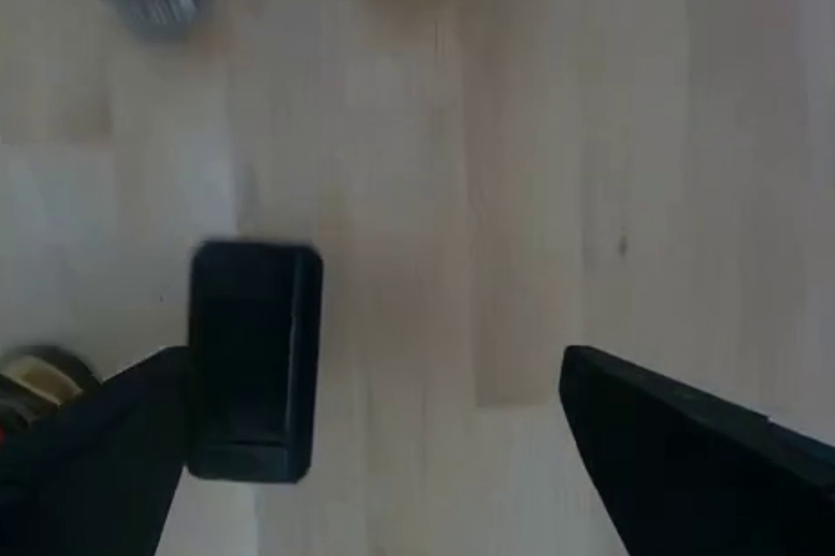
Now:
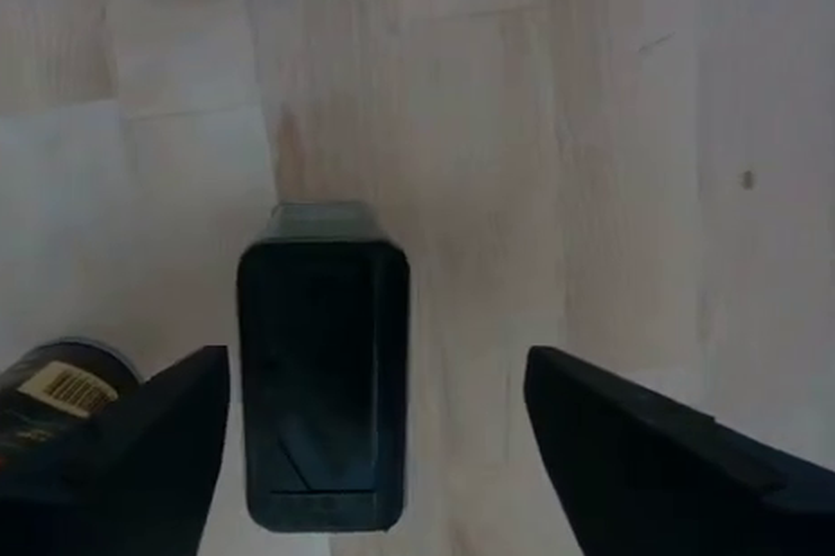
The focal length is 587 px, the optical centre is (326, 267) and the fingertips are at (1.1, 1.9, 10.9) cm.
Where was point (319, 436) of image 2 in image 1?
[244, 397]
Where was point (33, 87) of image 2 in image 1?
[45, 127]
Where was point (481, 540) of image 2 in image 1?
[394, 547]
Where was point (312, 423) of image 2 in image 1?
[239, 387]
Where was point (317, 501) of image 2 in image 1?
[240, 452]
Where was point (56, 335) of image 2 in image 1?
[35, 338]
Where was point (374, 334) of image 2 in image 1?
[291, 313]
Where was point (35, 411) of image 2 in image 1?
[13, 390]
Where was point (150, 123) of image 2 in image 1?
[137, 166]
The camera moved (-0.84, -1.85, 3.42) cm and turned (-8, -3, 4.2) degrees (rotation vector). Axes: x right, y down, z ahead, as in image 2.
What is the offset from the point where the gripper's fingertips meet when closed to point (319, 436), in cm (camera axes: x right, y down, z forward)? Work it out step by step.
Same point in image 1: (244, 397)
Lens distortion: small
With the camera's turn undone = (244, 397) rotated by (8, 3, -4.2) degrees = (283, 317)
Shift in y = 317 − 436 = -119 px
Pixels from centre = 317 − 267 = 50 px
Depth = (focal length × move down − pixels from centre × move ahead) / shift = (587 × (-1.85) − 50 × 3.42) / (-119) = (-1085.95 − 171) / (-119) = -1256.95 / (-119) = 10.6 cm
Right of the camera = (x − centre x) × depth / focal length = (319 − 326) × 10.6 / 587 = -0.1 cm
Down from the camera = (y − centre y) × depth / focal length = (436 − 267) × 10.6 / 587 = 3.1 cm
From the fingertips = (right, down, depth) − fingertips = (-0.1, 3.1, 10.6) − (1.1, 1.9, 10.9) = (-1.2, 1.2, -0.3) cm
Between the fingers? maybe
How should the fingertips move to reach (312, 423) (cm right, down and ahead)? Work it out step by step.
Same point in image 1: (239, 387)
Lens distortion: small
With the camera's turn undone = (239, 387) rotated by (8, 3, -4.2) degrees = (277, 308)
Shift in y = 308 − 423 = -115 px
Pixels from centre = 308 − 267 = 41 px
Depth = (focal length × move down − pixels from centre × move ahead) / shift = (587 × (-1.85) − 41 × 3.42) / (-115) = (-1085.95 − 140.22) / (-115) = -1226.17 / (-115) = 10.7 cm
Right of the camera = (x − centre x) × depth / focal length = (312 − 326) × 10.7 / 587 = -0.3 cm
Down from the camera = (y − centre y) × depth / focal length = (423 − 267) × 10.7 / 587 = 2.8 cm
From the fingertips = (right, down, depth) − fingertips = (-0.3, 2.8, 10.7) − (1.1, 1.9, 10.9) = (-1.4, 0.9, -0.2) cm
Between the fingers? yes
